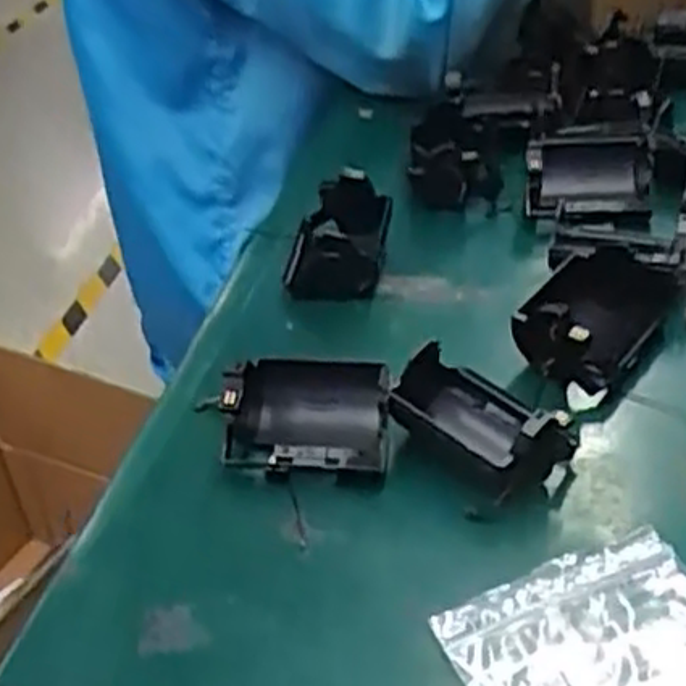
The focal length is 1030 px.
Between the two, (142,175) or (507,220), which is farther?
(142,175)

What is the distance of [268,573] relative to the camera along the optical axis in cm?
40.1

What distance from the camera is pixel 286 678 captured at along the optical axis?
1.193 ft

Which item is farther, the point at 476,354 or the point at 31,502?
the point at 31,502

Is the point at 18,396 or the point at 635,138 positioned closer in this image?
the point at 635,138

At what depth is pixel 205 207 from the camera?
920 millimetres

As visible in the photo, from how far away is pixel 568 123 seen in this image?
65.2 centimetres

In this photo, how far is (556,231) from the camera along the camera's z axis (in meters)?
0.583

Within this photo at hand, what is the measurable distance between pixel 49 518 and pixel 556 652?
1136 mm

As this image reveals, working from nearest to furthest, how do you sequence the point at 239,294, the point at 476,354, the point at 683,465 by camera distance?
the point at 683,465 < the point at 476,354 < the point at 239,294

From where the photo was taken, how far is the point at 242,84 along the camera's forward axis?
0.859 meters

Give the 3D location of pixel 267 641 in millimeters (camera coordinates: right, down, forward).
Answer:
(-28, 110, 375)

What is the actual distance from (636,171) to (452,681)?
35.1 centimetres

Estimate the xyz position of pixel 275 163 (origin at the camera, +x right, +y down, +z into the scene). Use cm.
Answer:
(-5.7, -15.2, 88.8)

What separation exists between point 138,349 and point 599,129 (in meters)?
1.603

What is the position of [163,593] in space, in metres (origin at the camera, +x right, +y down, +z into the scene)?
(-0.069, 0.097, 0.397)

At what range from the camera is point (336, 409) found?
46.4 cm

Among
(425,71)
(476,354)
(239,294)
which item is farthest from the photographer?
(425,71)

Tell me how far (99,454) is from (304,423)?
87.1cm

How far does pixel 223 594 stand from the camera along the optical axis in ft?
1.293

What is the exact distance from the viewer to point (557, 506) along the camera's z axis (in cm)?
43.2

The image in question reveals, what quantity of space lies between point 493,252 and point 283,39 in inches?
12.21

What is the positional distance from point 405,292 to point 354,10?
0.283 meters
